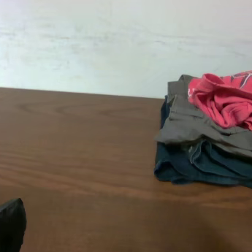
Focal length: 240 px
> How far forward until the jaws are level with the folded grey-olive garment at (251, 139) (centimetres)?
19.9 cm
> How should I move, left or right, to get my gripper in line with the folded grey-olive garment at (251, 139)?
right
